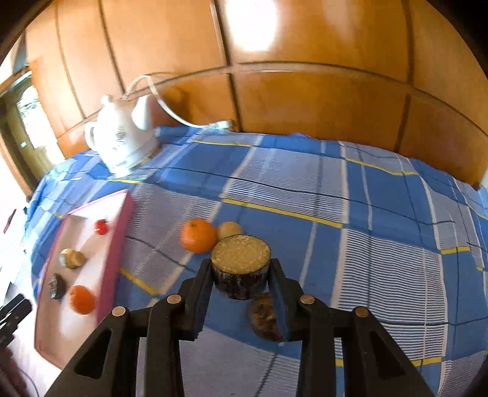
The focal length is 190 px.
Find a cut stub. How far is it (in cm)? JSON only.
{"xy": [239, 258], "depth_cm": 10.5}
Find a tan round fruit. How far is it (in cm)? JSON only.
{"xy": [227, 229], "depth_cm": 21.0}
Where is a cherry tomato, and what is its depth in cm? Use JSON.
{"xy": [100, 225], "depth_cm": 24.1}
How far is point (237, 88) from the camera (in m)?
0.354
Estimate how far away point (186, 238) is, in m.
0.197
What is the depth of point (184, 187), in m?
0.295
